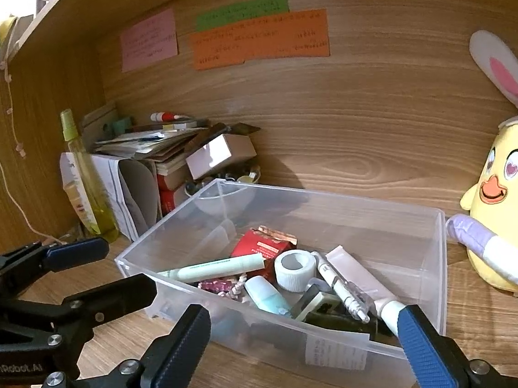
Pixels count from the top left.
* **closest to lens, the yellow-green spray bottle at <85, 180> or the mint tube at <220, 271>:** the mint tube
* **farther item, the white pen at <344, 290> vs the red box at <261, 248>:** the red box
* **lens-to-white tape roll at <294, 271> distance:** 259 mm
